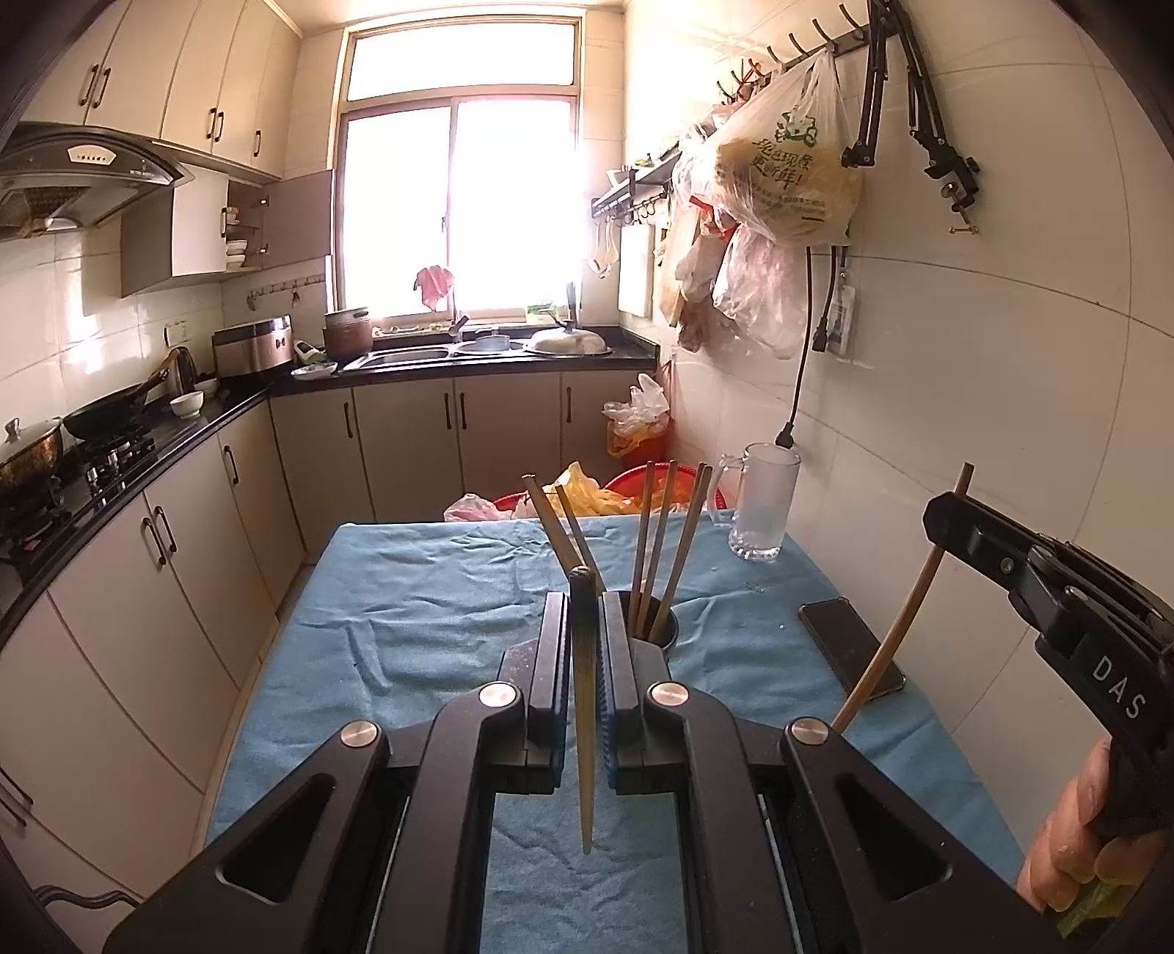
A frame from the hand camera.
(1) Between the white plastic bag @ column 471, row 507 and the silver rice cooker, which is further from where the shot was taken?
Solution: the silver rice cooker
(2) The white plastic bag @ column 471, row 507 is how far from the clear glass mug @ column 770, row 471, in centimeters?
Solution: 70.5 cm
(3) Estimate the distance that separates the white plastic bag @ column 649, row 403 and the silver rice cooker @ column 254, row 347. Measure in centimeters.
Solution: 139.9 cm
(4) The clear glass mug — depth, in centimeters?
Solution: 56.7 cm
